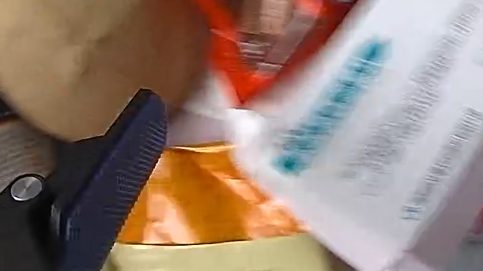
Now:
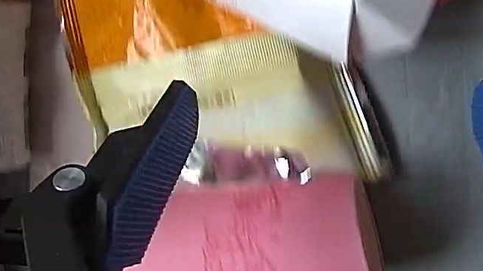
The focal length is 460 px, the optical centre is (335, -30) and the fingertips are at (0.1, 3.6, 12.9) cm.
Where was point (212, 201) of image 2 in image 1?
out of view
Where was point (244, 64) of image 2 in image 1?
[272, 258]
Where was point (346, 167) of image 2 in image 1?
out of view
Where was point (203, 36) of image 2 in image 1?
[232, 234]
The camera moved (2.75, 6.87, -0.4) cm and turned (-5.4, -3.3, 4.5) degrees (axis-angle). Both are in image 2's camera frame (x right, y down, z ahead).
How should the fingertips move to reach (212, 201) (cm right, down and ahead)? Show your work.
Match in image 1: out of view, so can't triangulate
Estimated depth ~ 13.2 cm
Right of the camera ~ -4.0 cm
Down from the camera ~ 7.5 cm
From the fingertips = (right, down, depth) - fingertips = (-4.0, 7.5, 13.2) - (0.1, 3.6, 12.9) = (-4.1, 3.9, 0.3) cm
Is that point where the fingertips would close? no
